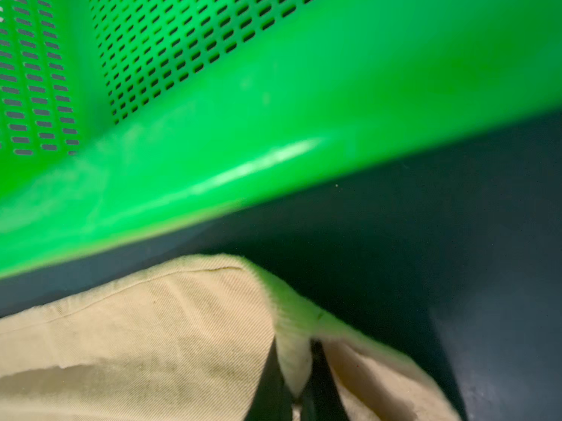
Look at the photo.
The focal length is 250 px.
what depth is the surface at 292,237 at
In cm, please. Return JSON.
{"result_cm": 13.6}
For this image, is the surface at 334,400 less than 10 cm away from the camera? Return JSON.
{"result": true}
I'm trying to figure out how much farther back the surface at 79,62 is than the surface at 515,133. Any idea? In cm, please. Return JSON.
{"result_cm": 9.0}
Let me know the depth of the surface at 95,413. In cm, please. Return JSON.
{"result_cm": 19.5}
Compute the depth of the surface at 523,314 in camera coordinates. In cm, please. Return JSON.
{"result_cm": 9.7}
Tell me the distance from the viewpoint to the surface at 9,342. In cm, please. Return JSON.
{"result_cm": 26.1}
